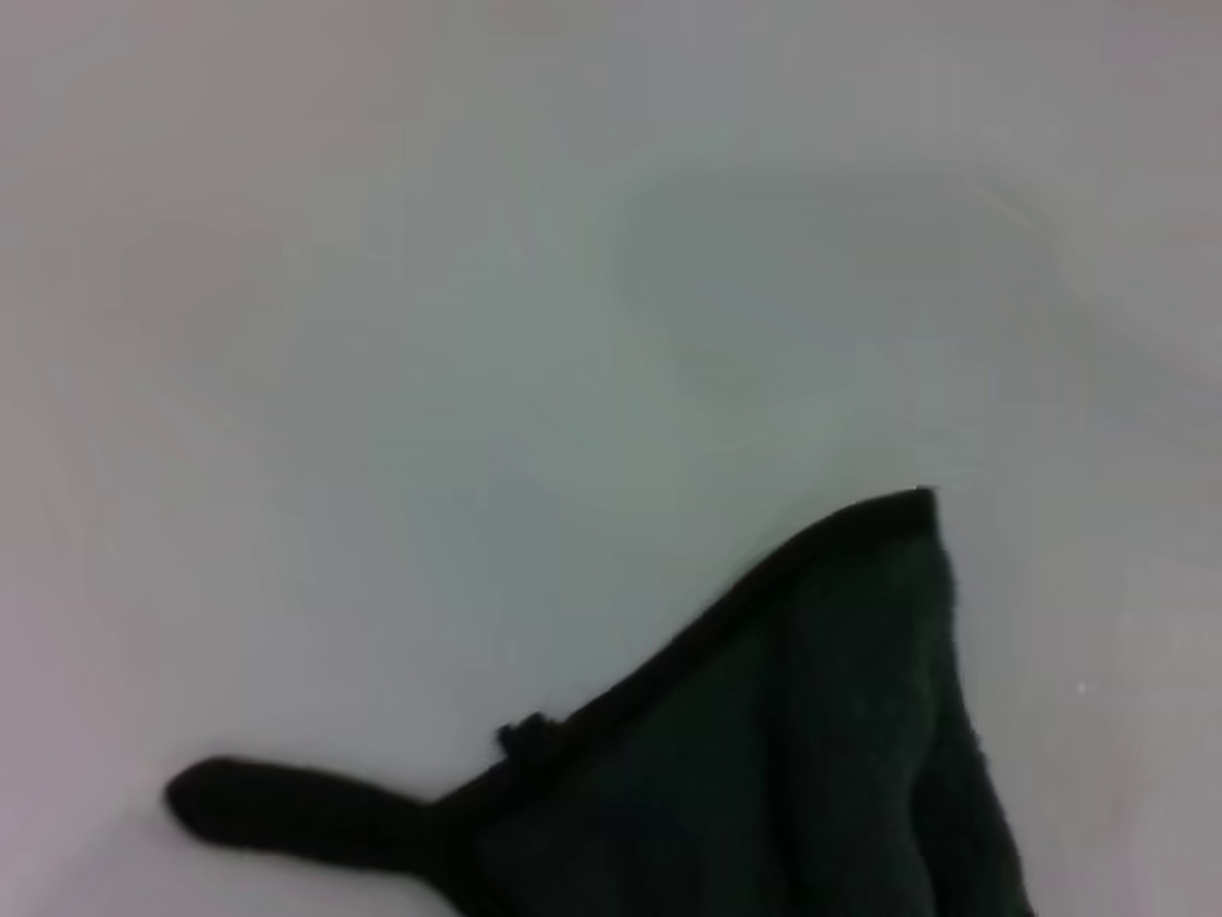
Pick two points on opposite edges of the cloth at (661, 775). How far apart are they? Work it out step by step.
Physical size ≈ 12.1 cm
Opposite edges: (310, 859), (962, 705)
Size in pixels = √((962 − 310)² + (859 − 705)²) = 670 px
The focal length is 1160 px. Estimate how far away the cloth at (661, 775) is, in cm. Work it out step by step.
Depth = focal length × physical size ÷ size in pixels = 1160 × 12.1 ÷ 670 = 20.9 cm
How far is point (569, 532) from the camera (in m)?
0.233
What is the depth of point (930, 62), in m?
0.297
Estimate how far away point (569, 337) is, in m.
0.254
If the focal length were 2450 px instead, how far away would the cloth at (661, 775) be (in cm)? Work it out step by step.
Depth = focal length × physical size ÷ size in pixels = 2450 × 12.1 ÷ 670 = 44.2 cm
